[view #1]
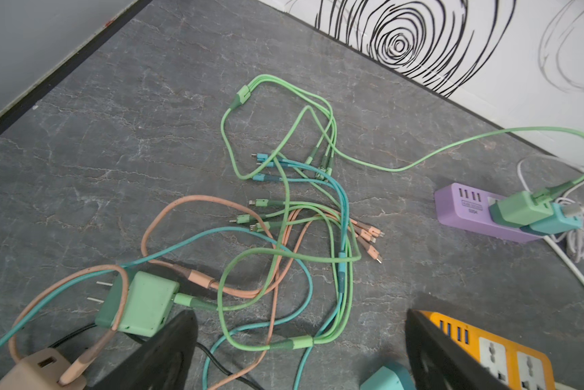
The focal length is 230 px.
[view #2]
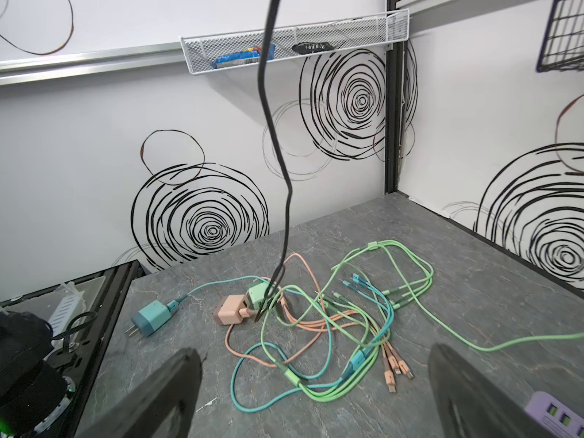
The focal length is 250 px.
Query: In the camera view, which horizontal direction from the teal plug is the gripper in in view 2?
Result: right
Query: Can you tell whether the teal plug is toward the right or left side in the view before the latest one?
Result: right
